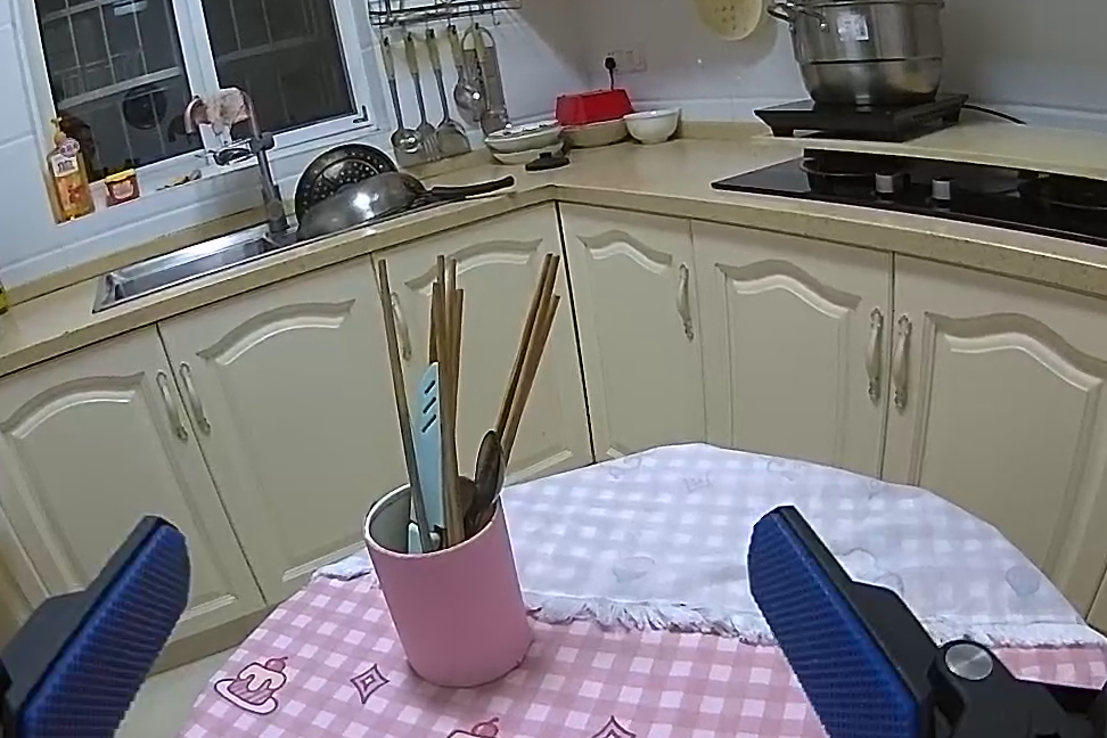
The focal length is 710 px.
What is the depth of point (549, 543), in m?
0.504
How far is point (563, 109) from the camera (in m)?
1.980
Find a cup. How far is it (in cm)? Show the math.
Pixel: (454, 601)
Endpoints: (385, 600), (515, 568)
Size in pixels = sqrt((515 - 385)^2 + (600 - 568)^2) = 134 px
True size ≈ 7.6 cm
Depth = focal length * true size / size in pixels = 710 * 7.6 / 134 = 40.3 cm
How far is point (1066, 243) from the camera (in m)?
0.613
